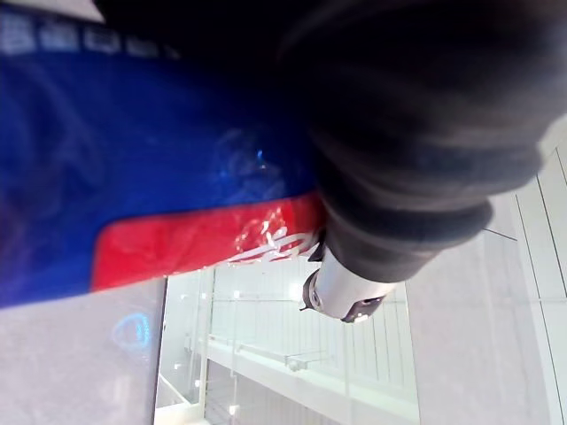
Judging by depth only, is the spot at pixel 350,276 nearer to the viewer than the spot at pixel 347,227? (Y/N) N.
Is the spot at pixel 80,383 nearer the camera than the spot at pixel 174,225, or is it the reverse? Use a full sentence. Weighing the spot at pixel 80,383 against the spot at pixel 174,225 for camera distance, the nearer is the spot at pixel 174,225.
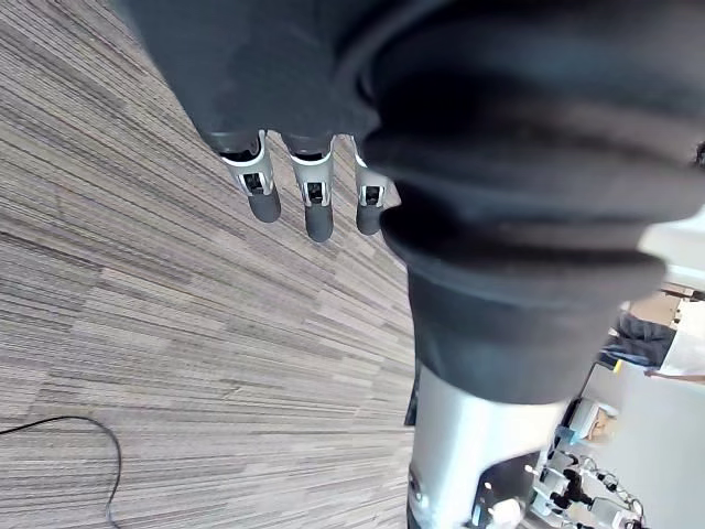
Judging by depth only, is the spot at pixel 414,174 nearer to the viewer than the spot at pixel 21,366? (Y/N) Y.
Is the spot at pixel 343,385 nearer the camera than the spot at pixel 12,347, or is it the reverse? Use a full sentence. Weighing the spot at pixel 343,385 against the spot at pixel 12,347 for camera distance, the nearer is the spot at pixel 12,347.
